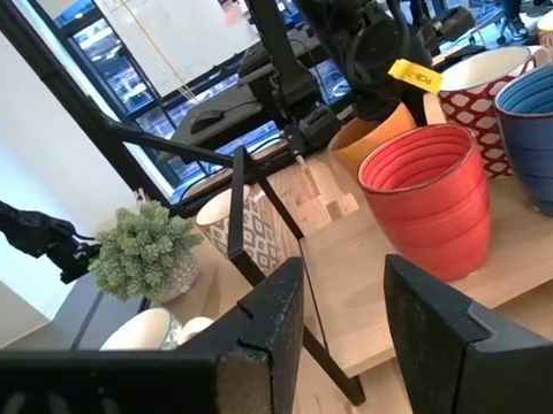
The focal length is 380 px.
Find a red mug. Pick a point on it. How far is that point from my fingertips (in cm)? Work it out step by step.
Where the fingertips would meet: at (344, 271), depth ~ 10.9 cm
Red mug: at (408, 170), depth ~ 31.4 cm
Ahead = object depth - fingertip depth = 31.4 - 10.9 = 20.5 cm
Right of the fingertips ~ 7.3 cm
Down from the fingertips ~ -4.9 cm
Straight-line distance = sqrt(ahead**2 + right**2 + down**2) = sqrt(20.5**2 + 7.3**2 + (-4.9)**2) = 22.3 cm
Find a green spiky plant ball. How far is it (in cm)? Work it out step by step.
Position in the image: (149, 242)
Edge pixels: (107, 292), (168, 216)
Apparent size = sqrt((168 - 107)**2 + (292 - 216)**2) = 97 px
Actual size ~ 12.6 cm
Depth = focal length * actual size / apparent size = 380 * 12.6 / 97 = 49.4 cm
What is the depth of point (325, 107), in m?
0.728
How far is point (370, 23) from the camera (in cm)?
31.6
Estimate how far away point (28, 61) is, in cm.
62.8
